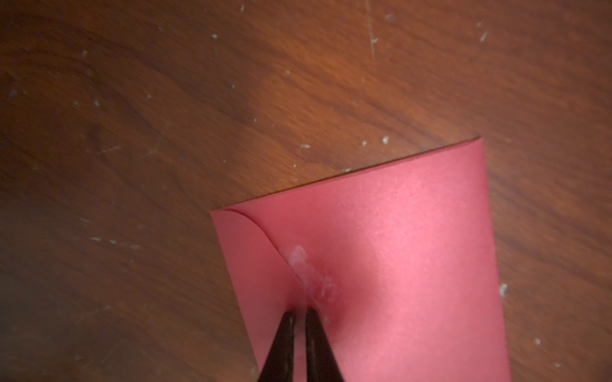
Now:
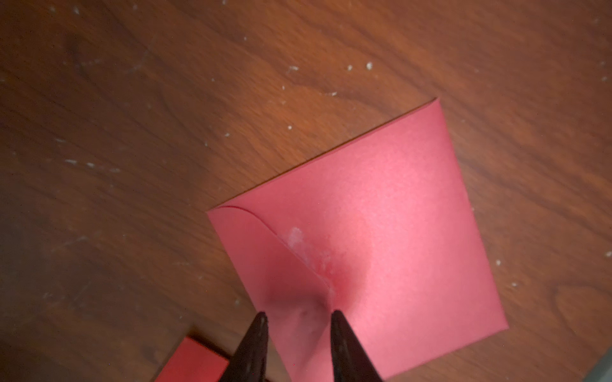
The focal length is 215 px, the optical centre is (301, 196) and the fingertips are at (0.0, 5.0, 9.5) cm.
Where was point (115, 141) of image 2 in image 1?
[135, 221]
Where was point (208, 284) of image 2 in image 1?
[224, 353]
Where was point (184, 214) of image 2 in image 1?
[200, 287]
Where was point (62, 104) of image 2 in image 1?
[86, 187]
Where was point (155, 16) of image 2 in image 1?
[168, 103]
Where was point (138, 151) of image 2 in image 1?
[156, 229]
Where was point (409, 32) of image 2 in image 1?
[428, 104]
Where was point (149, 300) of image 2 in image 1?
[170, 365]
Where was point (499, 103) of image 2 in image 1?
[536, 173]
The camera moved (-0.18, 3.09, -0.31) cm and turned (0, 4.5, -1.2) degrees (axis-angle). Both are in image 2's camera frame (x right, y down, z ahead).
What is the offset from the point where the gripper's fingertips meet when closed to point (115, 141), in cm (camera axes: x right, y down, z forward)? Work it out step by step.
Same point in image 1: (135, 221)
Lens distortion: small
With the camera's turn undone = (135, 221) rotated by (0, -4.5, 1.2) degrees = (106, 219)
Disparity in y = 219 − 141 = 78 px
Pixels from centre = 219 − 196 = 23 px
Depth = (focal length × move down − pixels from centre × move ahead) ÷ disparity = (215 × 3.09 − 23 × (-0.31)) ÷ 78 = (664.35 − (-7.13)) ÷ 78 = 671.48 ÷ 78 = 8.6 cm
Right of the camera = (x − centre x) × depth ÷ focal length = (115 − 301) × 8.6 ÷ 215 = -7.4 cm
Down from the camera = (y − centre y) × depth ÷ focal length = (141 − 196) × 8.6 ÷ 215 = -2.2 cm
Offset = (right, down, depth) − fingertips = (-7.4, -2.2, 8.6) − (0.0, 5.0, 9.5) = (-7.4, -7.2, -0.9) cm
Between the fingers? no
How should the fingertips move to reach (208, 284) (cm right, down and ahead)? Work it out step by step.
Same point in image 1: (224, 353)
Lens distortion: small
With the camera's turn undone = (224, 353) rotated by (0, -4.5, 1.2) degrees = (201, 356)
Disparity in y = 356 − 284 = 72 px
Pixels from centre = 356 − 196 = 160 px
Depth = (focal length × move down − pixels from centre × move ahead) ÷ disparity = (215 × 3.09 − 160 × (-0.31)) ÷ 72 = (664.35 − (-49.6)) ÷ 72 = 713.95 ÷ 72 = 9.9 cm
Right of the camera ≈ -4.3 cm
Down from the camera ≈ 3.8 cm
Offset = (right, down, depth) − fingertips = (-4.3, 3.8, 9.9) − (0.0, 5.0, 9.5) = (-4.3, -1.2, 0.4) cm
Between the fingers? maybe
